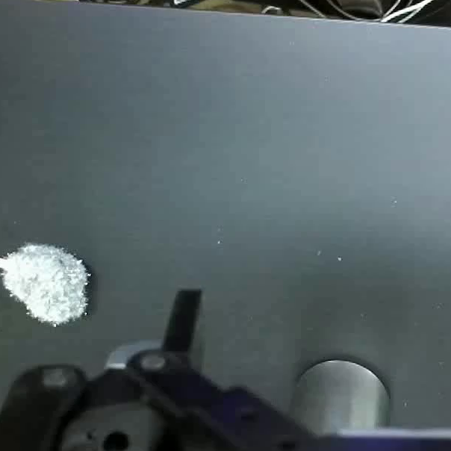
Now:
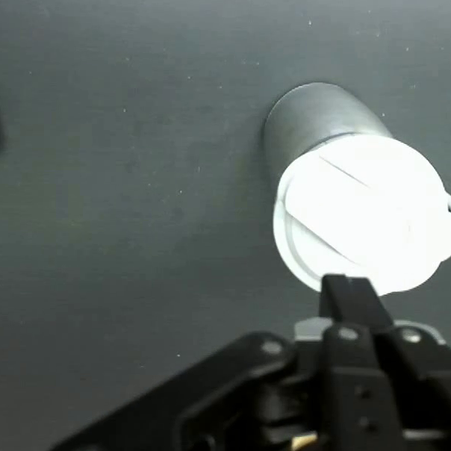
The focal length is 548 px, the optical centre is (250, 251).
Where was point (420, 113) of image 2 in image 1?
[437, 414]
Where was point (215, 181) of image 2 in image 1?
hidden
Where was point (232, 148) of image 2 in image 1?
[269, 380]
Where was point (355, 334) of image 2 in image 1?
on the gripper
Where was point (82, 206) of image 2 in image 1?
hidden
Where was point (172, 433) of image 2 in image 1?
on the gripper
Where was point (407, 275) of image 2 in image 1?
out of view
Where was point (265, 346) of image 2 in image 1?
on the gripper
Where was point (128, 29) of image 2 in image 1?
[215, 268]
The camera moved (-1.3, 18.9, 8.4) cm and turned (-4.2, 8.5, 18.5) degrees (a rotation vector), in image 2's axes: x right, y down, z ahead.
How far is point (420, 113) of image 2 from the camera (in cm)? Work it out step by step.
Match in image 1: (437, 414)
Lens distortion: small
Corrected for the turn = (437, 414) rotated by (4.2, -8.5, -18.5) degrees = (382, 315)
Shift in y = 315 - 113 = 202 px
Pixels from centre = 315 - 251 = 64 px
Depth = (focal length · move down - pixels from centre · move ahead) / shift = (548 · 18.9 - 64 · 8.4) / 202 = (10357.2 - 537.6) / 202 = 9819.6 / 202 = 48.6 cm
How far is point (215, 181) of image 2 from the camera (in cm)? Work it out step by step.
Match in image 1: hidden, so can't triangulate
Depth ≈ 51.4 cm
